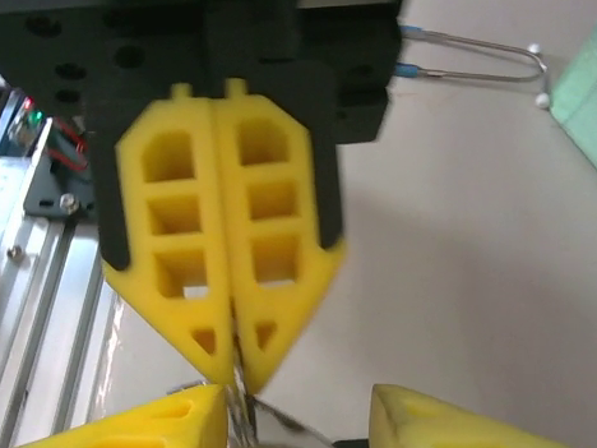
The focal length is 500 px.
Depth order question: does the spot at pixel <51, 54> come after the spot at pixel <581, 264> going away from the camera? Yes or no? No
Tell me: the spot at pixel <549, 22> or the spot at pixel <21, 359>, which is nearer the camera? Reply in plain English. The spot at pixel <21, 359> is the nearer one.
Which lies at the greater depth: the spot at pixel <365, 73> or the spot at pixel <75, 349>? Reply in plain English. Farther: the spot at pixel <75, 349>
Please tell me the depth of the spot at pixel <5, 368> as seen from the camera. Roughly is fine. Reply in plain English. The spot at pixel <5, 368> sits about 31 centimetres away.
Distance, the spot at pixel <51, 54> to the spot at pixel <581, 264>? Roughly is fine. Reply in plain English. ~40 centimetres
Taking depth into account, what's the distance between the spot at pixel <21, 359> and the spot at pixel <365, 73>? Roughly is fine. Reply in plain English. Roughly 29 centimetres.
